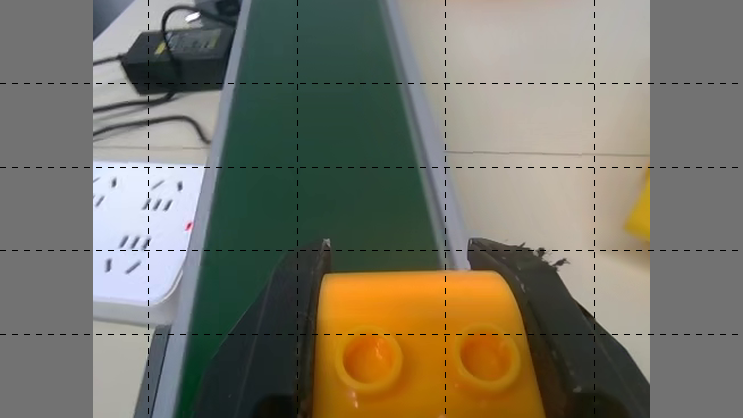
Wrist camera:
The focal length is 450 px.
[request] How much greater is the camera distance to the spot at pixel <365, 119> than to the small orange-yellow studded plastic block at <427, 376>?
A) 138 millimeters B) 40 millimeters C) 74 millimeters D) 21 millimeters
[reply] A
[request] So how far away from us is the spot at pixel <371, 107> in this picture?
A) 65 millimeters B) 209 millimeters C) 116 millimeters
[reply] B
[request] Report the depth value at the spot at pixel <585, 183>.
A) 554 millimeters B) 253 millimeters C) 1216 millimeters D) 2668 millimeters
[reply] B
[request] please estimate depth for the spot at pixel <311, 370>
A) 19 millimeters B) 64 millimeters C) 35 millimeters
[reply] B
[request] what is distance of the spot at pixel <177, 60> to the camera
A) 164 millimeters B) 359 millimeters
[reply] B
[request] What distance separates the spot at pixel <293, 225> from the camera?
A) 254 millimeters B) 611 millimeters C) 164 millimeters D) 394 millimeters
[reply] C
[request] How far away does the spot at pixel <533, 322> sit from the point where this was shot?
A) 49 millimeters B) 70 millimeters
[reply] B
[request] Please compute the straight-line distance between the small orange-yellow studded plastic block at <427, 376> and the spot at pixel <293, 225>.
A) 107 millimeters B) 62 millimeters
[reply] A
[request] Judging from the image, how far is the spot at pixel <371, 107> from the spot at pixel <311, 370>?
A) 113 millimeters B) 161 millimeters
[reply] B
